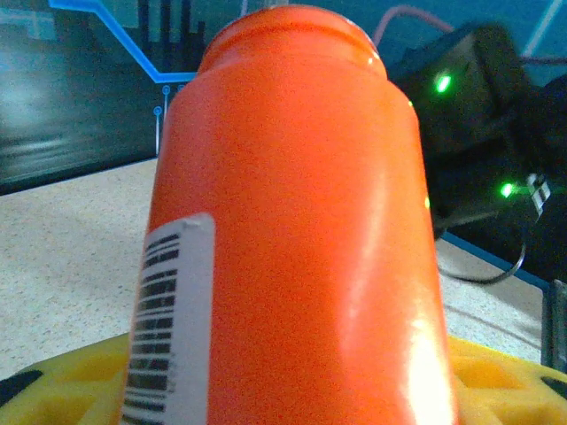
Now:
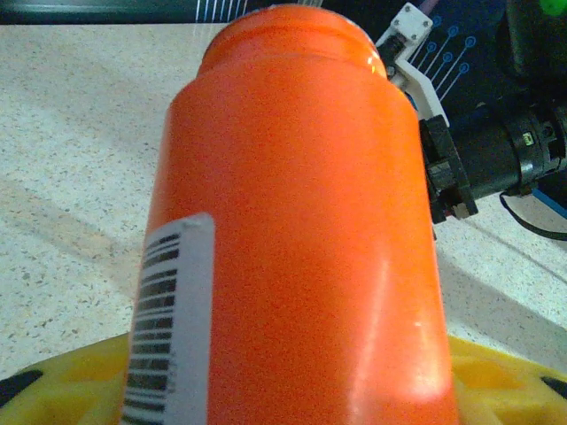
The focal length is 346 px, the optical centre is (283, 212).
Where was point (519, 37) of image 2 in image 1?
moved
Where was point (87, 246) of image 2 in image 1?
hidden
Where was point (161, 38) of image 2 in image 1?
[127, 179]
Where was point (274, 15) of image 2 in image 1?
moved
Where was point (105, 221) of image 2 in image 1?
hidden
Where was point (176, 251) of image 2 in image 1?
on the gripper
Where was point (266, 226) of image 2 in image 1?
moved
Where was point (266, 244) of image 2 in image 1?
moved
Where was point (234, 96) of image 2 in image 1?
moved
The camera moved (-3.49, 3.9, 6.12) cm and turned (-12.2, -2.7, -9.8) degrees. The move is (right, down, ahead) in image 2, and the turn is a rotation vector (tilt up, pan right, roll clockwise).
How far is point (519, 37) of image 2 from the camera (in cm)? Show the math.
Same point in image 1: it moved, so can't triangulate
Depth by eye ≈ 18.3 cm
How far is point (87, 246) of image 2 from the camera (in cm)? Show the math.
Same point in image 1: hidden, so can't triangulate
Depth by eye ≈ 26.2 cm
